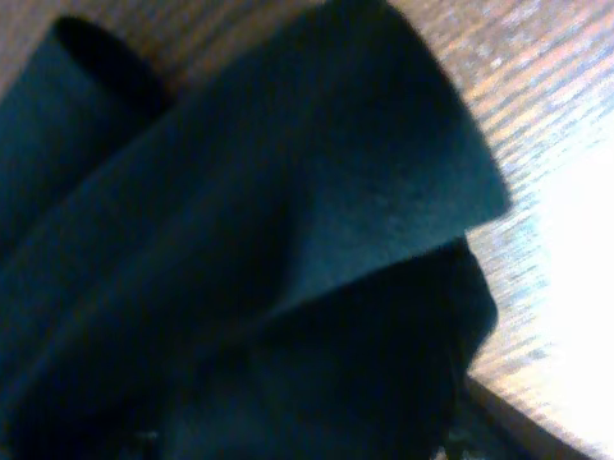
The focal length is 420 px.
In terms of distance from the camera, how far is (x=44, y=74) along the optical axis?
92mm

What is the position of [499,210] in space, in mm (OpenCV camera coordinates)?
(38, -4, 82)

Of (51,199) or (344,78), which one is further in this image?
(51,199)

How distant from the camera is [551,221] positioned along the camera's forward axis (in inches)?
3.19

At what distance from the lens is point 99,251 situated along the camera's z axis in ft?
0.317

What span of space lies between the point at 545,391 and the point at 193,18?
0.361ft

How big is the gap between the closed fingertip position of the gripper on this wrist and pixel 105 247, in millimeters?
55

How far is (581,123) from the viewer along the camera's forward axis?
0.075 m

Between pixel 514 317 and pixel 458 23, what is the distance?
0.060m

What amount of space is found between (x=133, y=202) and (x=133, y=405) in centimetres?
4.3

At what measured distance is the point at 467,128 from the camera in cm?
7.7

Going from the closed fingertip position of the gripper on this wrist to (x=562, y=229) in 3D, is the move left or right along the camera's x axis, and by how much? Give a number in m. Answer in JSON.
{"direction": "right", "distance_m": 0.051}

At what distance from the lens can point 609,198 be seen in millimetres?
78

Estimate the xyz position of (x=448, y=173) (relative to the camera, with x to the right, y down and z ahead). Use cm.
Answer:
(2.6, -1.1, 7.8)

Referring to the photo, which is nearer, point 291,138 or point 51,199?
point 291,138

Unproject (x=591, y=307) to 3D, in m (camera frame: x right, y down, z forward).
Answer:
(0.058, 0.016, 0.084)

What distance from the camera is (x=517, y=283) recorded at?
0.282 ft

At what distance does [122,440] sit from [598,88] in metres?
0.102

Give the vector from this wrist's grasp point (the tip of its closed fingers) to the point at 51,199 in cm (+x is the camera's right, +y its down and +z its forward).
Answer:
(-6.3, -4.2, 0.8)

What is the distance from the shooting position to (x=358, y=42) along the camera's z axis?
74mm

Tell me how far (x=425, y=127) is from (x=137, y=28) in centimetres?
6.4

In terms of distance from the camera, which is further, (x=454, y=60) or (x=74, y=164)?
(x=74, y=164)

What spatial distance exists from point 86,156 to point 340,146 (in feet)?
0.204

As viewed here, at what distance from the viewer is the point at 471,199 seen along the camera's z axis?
8.0cm
